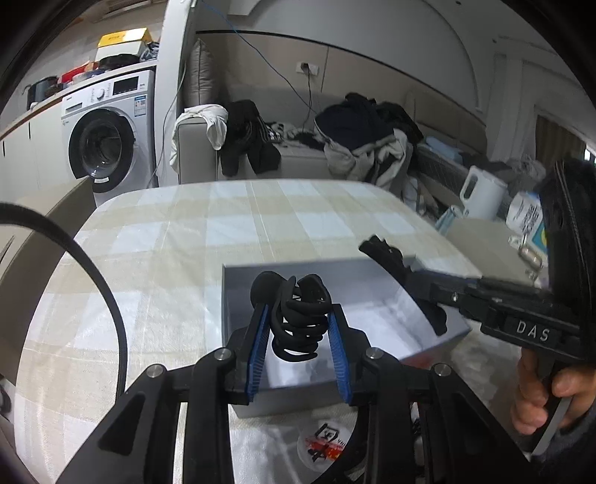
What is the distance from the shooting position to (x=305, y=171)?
3.555ft

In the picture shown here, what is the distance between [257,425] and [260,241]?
22.2 centimetres

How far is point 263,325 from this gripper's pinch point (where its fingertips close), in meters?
0.036

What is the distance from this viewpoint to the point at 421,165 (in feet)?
5.648

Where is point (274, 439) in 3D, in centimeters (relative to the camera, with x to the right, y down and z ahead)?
(-1.6, 12.9, 12.0)

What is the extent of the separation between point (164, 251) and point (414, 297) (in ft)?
0.915

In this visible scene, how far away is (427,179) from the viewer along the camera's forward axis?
1680mm

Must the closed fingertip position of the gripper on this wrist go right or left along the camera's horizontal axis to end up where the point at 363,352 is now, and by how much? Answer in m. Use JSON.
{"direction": "right", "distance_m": 0.025}

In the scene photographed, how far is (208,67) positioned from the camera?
2.818 feet

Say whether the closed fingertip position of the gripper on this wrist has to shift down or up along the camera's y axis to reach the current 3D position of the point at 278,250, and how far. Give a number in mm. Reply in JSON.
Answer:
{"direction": "up", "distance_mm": 40}

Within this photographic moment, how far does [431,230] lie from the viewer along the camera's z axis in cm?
40.7

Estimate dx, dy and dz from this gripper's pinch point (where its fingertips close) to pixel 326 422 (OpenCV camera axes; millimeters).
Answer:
(21, 86, 1)

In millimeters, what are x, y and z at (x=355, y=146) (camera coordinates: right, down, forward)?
(305, -577, 1101)

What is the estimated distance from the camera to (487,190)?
641mm

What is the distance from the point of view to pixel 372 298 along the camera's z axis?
0.229 metres

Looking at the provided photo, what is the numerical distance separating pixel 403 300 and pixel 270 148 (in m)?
1.014

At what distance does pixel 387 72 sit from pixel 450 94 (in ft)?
3.105

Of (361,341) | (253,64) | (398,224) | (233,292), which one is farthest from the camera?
(253,64)

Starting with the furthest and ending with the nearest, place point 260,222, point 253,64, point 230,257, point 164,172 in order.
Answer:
point 253,64 → point 164,172 → point 260,222 → point 230,257

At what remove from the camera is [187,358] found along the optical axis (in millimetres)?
160

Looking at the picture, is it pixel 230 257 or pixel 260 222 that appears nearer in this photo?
pixel 230 257

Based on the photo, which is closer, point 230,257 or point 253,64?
point 230,257

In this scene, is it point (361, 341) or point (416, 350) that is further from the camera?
point (416, 350)

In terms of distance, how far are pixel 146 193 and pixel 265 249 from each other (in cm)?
30.3

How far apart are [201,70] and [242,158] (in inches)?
24.40

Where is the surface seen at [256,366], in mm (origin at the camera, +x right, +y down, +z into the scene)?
(-15, 42, 77)

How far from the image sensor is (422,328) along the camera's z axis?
7.52 inches
